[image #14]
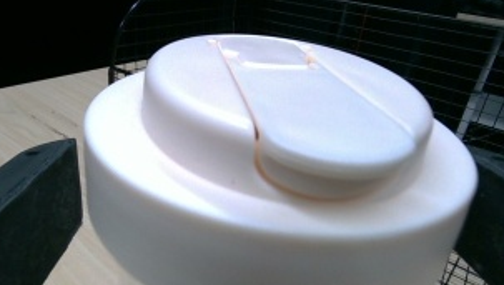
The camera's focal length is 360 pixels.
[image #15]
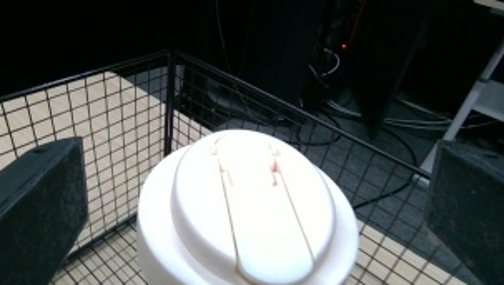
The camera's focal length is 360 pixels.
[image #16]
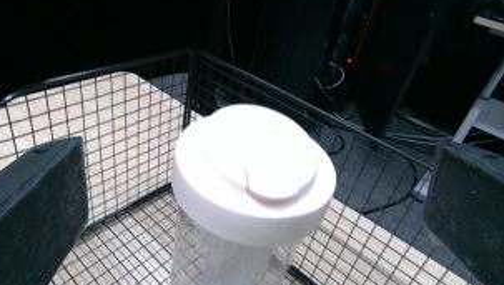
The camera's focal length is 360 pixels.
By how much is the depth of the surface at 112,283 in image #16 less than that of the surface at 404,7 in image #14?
125 cm.
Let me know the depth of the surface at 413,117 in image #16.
213 cm.
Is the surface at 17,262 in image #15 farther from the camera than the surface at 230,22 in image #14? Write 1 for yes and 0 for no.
0
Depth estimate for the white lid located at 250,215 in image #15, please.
13 cm.
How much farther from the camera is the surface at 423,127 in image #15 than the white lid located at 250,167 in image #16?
175 cm.
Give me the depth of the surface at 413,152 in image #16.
187 cm.
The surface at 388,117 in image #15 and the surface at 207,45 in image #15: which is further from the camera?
The surface at 388,117 in image #15.
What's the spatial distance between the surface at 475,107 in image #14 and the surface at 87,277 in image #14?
195 cm.
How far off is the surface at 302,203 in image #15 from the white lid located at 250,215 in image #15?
2 cm.
